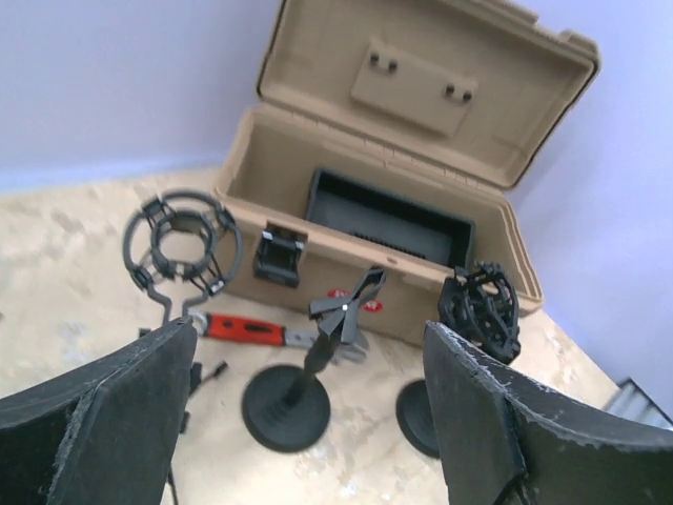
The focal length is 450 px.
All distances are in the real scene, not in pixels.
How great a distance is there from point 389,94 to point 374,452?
1.631ft

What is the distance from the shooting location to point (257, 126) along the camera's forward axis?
661 millimetres

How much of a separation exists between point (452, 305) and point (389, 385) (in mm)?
200

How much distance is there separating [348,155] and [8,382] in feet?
1.668

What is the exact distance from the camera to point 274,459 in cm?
50.3

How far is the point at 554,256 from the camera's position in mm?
863

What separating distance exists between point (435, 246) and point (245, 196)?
1.079 ft

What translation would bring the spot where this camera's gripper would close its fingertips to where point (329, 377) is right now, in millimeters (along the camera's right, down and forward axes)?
(0, 141, 454)

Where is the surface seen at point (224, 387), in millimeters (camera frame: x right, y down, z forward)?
(-134, 162, 538)

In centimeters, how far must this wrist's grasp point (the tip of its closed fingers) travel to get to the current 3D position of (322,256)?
38.0

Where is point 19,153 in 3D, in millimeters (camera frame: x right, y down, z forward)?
(-440, -138, 619)

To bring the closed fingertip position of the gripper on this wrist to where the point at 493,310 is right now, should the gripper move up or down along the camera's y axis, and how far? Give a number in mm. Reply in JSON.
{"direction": "down", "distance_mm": 35}

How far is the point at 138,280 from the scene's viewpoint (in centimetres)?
35.2

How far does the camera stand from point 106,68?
1.983ft

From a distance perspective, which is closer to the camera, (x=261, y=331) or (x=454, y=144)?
(x=261, y=331)

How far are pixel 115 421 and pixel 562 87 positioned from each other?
29.00 inches

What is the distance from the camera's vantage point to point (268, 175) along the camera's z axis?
72.2 cm

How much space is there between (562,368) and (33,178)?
89.6cm

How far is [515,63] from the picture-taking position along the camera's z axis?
25.46 inches

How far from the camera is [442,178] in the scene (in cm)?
71.7

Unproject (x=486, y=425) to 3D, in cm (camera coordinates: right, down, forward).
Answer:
(3.0, 3.4, 8.9)

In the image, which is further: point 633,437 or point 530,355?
point 530,355

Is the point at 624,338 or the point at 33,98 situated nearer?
the point at 33,98

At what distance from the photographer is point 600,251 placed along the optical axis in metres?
0.795

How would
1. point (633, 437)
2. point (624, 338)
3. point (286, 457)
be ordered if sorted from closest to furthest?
point (633, 437), point (286, 457), point (624, 338)

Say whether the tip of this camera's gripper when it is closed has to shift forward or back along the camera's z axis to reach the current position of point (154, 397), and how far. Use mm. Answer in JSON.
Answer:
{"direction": "back", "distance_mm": 38}

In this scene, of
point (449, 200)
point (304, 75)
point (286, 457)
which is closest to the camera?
point (286, 457)
